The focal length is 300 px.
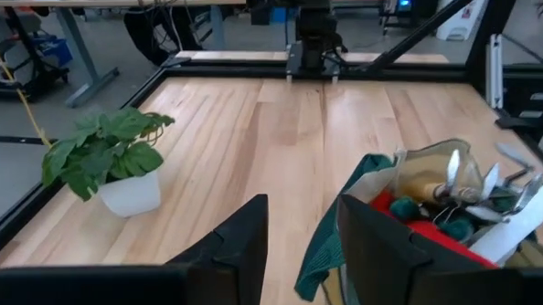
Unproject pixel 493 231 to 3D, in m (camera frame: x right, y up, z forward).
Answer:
(0.126, -0.045, 0.163)

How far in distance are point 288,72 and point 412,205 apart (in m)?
0.571

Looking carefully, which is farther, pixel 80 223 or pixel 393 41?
pixel 393 41

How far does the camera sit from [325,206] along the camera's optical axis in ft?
1.277

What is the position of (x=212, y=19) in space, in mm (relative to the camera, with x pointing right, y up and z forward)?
(-549, 1237, 2785)

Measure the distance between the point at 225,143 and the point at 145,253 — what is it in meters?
0.224

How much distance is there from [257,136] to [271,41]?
300.6 centimetres

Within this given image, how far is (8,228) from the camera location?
1.216 ft

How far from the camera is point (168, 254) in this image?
342 mm

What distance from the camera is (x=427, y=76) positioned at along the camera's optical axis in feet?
2.216

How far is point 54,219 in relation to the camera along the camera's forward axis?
0.391 meters

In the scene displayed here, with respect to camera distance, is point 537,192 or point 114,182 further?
point 114,182

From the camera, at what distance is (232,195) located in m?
0.412

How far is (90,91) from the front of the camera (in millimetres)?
2871

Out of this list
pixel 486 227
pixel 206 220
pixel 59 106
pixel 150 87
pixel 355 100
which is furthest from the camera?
pixel 59 106

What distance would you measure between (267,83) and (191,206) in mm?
392

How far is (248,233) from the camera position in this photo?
0.243 feet

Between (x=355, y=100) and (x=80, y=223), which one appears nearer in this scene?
(x=80, y=223)

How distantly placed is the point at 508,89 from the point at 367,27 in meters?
3.768

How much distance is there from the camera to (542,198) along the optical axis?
0.168 m

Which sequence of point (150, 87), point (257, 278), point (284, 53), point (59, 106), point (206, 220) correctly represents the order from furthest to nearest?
point (59, 106) > point (284, 53) > point (150, 87) > point (206, 220) > point (257, 278)

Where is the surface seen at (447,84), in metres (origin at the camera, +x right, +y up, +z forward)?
(0.402, 0.156, 0.668)

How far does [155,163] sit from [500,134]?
22.05 inches
